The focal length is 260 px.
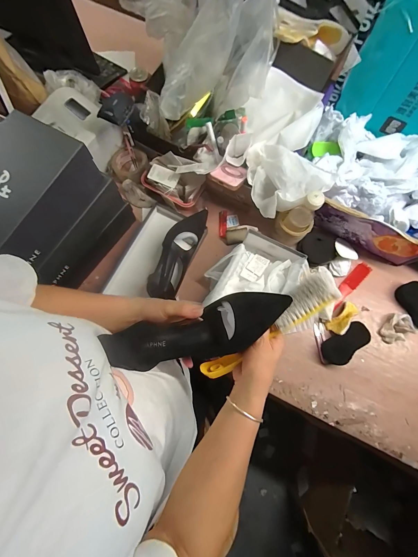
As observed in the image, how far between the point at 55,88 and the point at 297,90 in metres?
0.610

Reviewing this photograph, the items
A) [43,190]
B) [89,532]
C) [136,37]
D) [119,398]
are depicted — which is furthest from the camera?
[136,37]

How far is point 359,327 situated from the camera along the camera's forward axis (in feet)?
2.095

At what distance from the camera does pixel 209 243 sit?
2.355 ft

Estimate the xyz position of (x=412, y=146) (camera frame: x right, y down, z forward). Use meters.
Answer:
(0.493, -0.319, 0.622)

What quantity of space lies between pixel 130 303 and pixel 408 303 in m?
0.700

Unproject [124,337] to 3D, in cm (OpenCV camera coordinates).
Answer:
(-11.9, 8.4, 36.4)

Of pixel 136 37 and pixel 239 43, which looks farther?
pixel 136 37

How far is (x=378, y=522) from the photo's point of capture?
983mm

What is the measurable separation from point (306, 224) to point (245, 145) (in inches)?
9.65

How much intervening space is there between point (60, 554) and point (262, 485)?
4.198 ft

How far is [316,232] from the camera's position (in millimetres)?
692

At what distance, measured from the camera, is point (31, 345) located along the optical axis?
23.9 centimetres

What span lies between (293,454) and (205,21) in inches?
58.86

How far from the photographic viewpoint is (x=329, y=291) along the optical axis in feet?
1.139

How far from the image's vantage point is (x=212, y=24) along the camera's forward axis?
53.9cm

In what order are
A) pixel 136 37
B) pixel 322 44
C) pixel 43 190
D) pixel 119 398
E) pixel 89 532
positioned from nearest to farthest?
pixel 89 532, pixel 119 398, pixel 43 190, pixel 322 44, pixel 136 37

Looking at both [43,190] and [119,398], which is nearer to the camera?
[119,398]

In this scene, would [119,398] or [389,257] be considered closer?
[119,398]

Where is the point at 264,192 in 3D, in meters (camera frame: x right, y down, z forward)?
(0.140, -0.216, 0.647)

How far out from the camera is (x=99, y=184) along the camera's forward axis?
543 millimetres

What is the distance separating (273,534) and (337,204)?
1.391m

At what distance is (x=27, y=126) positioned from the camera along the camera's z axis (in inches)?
18.39
